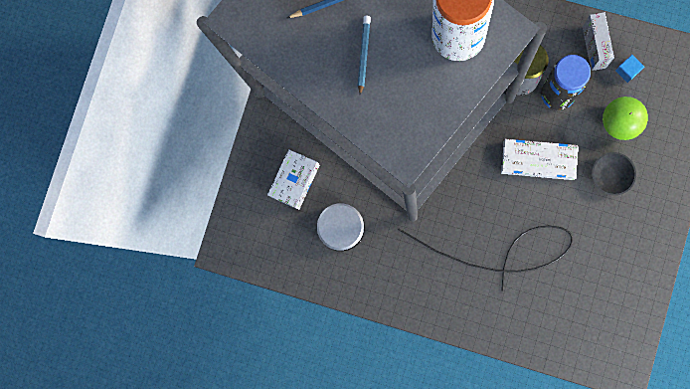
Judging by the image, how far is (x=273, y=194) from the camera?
143.2 centimetres

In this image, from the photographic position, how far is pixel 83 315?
7.748 ft

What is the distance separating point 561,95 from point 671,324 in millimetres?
1156

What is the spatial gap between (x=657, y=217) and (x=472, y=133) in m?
0.365

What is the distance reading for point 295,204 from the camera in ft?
4.679

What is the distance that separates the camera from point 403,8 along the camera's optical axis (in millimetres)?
1083

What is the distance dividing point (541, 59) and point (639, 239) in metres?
0.373

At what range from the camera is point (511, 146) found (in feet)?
4.635

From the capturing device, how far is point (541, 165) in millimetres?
1403

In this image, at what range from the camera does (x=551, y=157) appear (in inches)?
55.25

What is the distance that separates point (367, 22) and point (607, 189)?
594 millimetres

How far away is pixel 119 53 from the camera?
51.45 inches

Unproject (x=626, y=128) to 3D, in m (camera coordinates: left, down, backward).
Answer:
(-0.493, -0.115, -1.356)

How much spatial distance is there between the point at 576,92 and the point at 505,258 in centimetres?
32.1

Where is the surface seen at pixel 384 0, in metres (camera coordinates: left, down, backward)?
(-0.055, -0.268, -1.087)

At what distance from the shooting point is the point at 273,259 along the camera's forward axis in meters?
1.455

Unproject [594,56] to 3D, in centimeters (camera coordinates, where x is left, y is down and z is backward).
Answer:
(-44.9, -24.9, -140.1)
